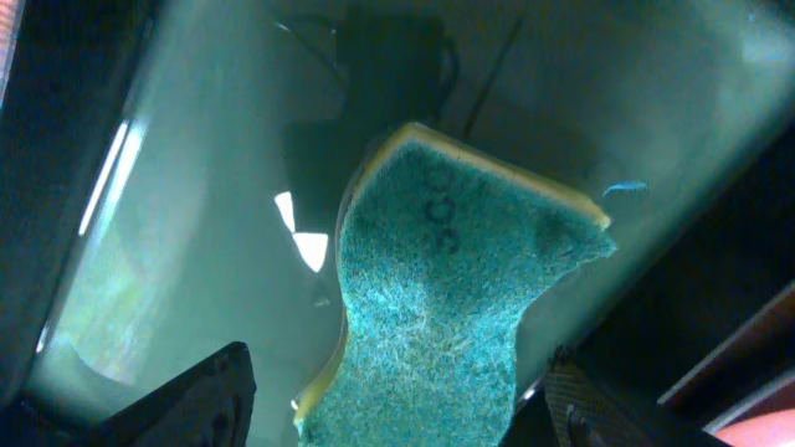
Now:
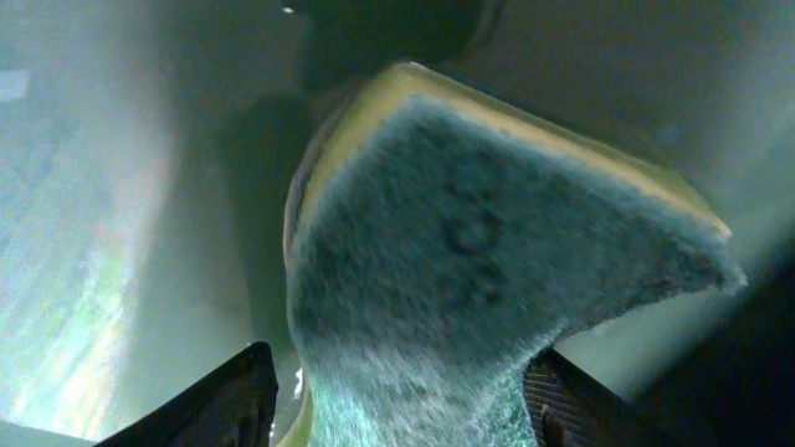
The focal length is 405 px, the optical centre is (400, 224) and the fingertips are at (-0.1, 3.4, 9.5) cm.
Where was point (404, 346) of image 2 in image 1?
[404, 282]
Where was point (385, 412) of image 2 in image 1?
[392, 334]
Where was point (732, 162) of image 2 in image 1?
[620, 189]
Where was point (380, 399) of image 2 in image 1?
[389, 323]
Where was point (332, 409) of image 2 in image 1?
[360, 333]
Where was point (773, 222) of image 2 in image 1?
[654, 225]
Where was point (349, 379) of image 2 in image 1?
[371, 308]
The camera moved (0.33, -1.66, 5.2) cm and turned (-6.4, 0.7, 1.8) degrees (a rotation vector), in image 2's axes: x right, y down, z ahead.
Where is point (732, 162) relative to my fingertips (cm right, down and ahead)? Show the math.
Match in image 1: (620, 189)
Lens distortion: small
Without the rotation = (620, 189) rotated by (6.4, -0.7, -1.8) degrees = (615, 136)
Shift in x = 615 − 732 = -117 px
Pixels from centre = 615 − 400 = 215 px
Depth = (focal length × move right − pixels from centre × move ahead) ÷ shift = (405 × 0.33 − 215 × 5.2) ÷ (-117) = (133.65 − 1118) ÷ (-117) = -984.35 ÷ (-117) = 8.4 cm
Right of the camera = (x − centre x) × depth ÷ focal length = (732 − 400) × 8.4 ÷ 405 = 6.9 cm
Down from the camera = (y − centre y) × depth ÷ focal length = (162 − 224) × 8.4 ÷ 405 = -1.3 cm
From the fingertips = (right, down, depth) − fingertips = (6.9, -1.3, 8.4) − (-0.1, 3.4, 9.5) = (7.0, -4.7, -1.1) cm
Would the fingertips close on that exact spot? no
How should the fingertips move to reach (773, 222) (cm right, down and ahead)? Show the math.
Match in image 1: (654, 225)
Lens distortion: small
Without the rotation = (654, 225) rotated by (6.4, -0.7, -1.8) degrees = (648, 172)
Shift in x = 648 − 773 = -125 px
Pixels from centre = 648 − 400 = 248 px
Depth = (focal length × move right − pixels from centre × move ahead) ÷ shift = (405 × 0.33 − 248 × 5.2) ÷ (-125) = (133.65 − 1289.6) ÷ (-125) = -1155.95 ÷ (-125) = 9.2 cm
Right of the camera ≈ 8.6 cm
Down from the camera ≈ 0.0 cm
From the fingertips = (right, down, depth) − fingertips = (8.6, 0.0, 9.2) − (-0.1, 3.4, 9.5) = (8.7, -3.4, -0.3) cm
Would the fingertips close on that exact spot? no
